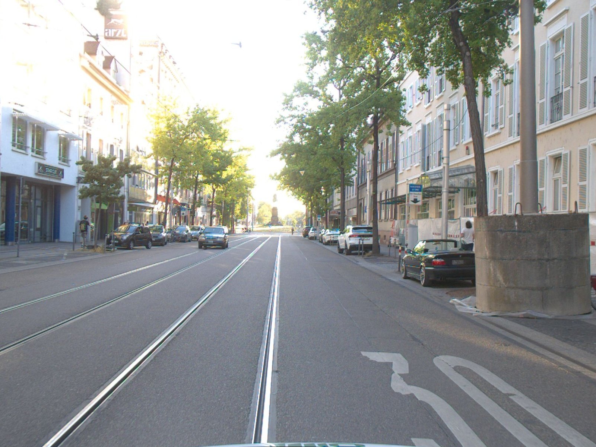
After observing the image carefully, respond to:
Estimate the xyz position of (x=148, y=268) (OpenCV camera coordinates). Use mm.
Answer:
(-4981, 1443, 19991)

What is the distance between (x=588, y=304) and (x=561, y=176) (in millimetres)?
10235

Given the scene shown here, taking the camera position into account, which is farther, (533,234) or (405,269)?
(405,269)

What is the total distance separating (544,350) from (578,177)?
12846 millimetres

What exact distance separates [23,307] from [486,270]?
28.7 ft

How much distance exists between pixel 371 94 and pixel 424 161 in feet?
29.1

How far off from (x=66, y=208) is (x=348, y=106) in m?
20.5

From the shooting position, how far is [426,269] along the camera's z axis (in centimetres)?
1735

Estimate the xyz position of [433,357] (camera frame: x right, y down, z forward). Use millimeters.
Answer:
(1636, 1540, 7288)

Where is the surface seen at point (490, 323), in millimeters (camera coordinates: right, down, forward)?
(3247, 1617, 10254)

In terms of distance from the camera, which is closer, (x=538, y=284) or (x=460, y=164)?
(x=538, y=284)

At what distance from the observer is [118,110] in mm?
49557

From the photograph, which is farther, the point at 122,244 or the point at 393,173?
the point at 393,173

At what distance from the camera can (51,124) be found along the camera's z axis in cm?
3525

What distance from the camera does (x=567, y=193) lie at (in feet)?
64.8

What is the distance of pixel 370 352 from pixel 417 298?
20.8 ft

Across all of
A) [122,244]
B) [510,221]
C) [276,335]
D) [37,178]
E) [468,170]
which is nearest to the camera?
[276,335]

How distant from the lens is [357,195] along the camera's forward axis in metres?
74.0

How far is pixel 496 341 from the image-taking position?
8.58 meters

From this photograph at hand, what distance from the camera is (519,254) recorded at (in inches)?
453

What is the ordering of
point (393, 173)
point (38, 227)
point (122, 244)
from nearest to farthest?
point (122, 244), point (38, 227), point (393, 173)

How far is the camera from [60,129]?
34.6 m

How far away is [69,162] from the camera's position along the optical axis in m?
38.5
